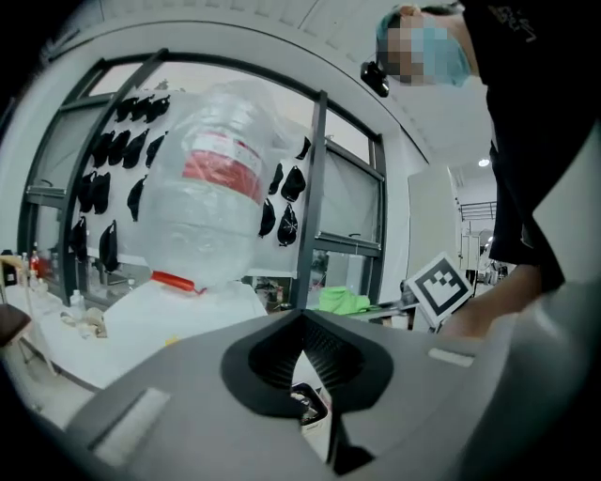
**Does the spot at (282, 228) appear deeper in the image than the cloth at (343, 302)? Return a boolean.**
True

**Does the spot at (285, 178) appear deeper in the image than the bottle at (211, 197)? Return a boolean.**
True

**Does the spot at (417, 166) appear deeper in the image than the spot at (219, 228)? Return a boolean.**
True

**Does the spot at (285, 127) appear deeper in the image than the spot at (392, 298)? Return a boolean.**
False

